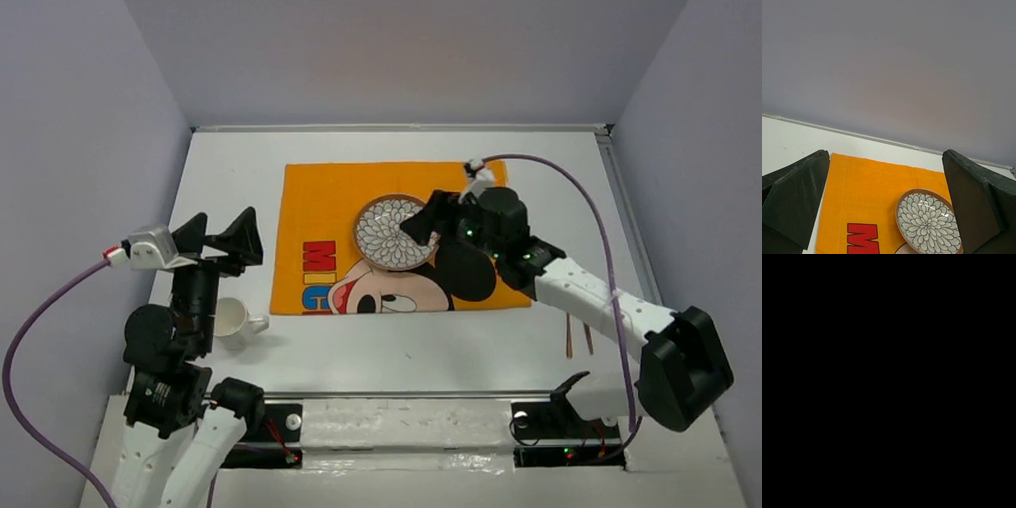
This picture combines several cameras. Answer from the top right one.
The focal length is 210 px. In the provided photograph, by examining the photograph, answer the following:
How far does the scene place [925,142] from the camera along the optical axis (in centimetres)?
87.5

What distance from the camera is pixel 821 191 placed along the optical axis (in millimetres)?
136

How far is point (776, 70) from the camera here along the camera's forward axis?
660 millimetres

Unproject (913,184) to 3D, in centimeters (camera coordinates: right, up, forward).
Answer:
(8.3, -19.0, 67.5)

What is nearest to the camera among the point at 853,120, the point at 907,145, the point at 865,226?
the point at 865,226

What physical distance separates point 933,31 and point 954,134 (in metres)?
0.422

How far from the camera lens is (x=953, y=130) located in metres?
0.850

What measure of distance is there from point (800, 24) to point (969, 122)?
679 mm

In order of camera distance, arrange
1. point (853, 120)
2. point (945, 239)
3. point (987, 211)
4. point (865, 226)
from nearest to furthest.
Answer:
point (987, 211) → point (865, 226) → point (945, 239) → point (853, 120)

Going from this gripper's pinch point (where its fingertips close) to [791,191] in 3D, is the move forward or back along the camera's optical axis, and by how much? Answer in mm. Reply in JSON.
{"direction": "back", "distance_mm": 52}

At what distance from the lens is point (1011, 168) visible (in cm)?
99.5

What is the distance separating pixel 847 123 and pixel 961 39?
485 mm

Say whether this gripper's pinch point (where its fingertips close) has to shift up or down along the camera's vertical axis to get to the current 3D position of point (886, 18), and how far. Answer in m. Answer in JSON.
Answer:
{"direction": "up", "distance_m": 0.330}

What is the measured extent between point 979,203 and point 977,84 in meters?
0.729

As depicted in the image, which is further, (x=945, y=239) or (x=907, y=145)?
(x=907, y=145)

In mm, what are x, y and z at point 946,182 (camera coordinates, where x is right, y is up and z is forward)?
(208, -200, 739)

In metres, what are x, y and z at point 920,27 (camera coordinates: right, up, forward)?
(0.094, 0.296, 0.614)

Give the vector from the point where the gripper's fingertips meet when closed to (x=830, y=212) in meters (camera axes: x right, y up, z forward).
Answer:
(-0.141, -0.190, 0.350)

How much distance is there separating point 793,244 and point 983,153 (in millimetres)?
968

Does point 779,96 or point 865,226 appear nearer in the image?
point 865,226

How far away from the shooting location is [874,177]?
643 mm

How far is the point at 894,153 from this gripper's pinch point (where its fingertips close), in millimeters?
642

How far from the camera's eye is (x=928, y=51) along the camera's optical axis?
0.657m

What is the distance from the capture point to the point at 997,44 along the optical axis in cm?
65.7

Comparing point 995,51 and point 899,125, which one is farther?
point 899,125

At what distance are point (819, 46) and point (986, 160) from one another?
0.853 m

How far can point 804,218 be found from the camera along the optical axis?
0.110m
